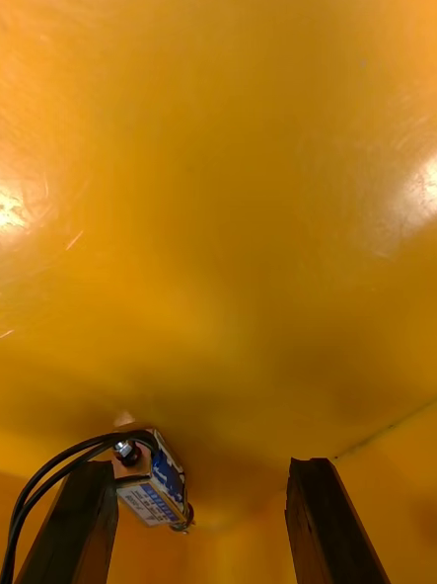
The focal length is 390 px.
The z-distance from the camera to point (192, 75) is 2.3 in.
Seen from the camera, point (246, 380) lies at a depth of 4.0 in.
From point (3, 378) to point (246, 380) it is 2.4 in.
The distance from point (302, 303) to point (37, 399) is 2.8 in.
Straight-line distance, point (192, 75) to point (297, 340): 2.4 in.
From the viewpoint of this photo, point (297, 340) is 3.7 in away.
